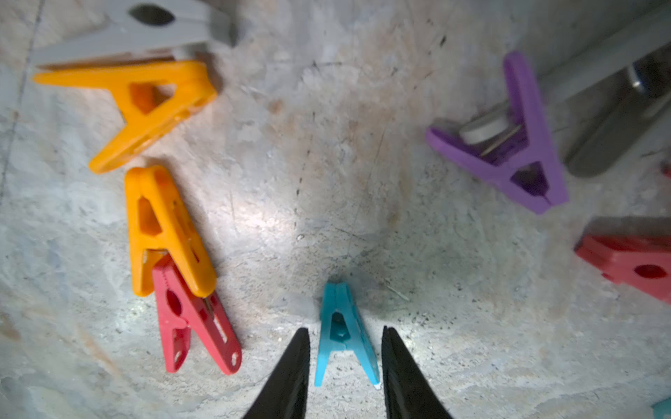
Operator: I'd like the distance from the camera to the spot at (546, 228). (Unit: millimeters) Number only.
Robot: 89
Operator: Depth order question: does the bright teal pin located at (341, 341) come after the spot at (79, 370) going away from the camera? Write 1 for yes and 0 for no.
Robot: 0
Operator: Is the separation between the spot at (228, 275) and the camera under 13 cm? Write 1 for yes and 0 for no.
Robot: 1
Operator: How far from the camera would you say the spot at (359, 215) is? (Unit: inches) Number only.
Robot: 3.5
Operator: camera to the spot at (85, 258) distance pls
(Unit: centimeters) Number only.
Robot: 10.0
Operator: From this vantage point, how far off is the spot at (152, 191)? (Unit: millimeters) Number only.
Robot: 79
